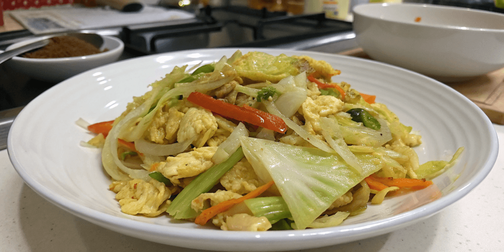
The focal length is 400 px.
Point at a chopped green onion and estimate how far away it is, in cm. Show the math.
Pixel: (201, 186)
Edge pixels: (170, 214), (241, 149)
Size in the image = sqrt((241 - 170)^2 + (214 - 149)^2) = 96 px
True size: about 4.7 cm
Distance = focal length * true size / size in the image = 400 * 4.7 / 96 = 19.6 cm
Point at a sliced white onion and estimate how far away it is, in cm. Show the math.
Pixel: (112, 150)
Edge pixels: (116, 179), (130, 111)
Size in the image = sqrt((130 - 116)^2 + (179 - 111)^2) = 69 px
True size: about 3.9 cm
Distance = focal length * true size / size in the image = 400 * 3.9 / 69 = 22.6 cm
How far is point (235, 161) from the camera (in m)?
0.197
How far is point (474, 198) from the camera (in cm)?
22.2
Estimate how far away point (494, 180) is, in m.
0.239
